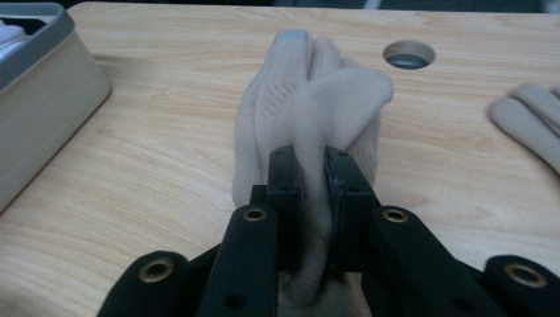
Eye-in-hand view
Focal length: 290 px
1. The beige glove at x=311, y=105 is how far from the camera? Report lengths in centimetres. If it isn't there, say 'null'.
~11.7 cm
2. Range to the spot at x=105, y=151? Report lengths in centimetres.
~26.8 cm
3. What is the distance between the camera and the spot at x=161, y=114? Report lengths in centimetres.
~28.8 cm
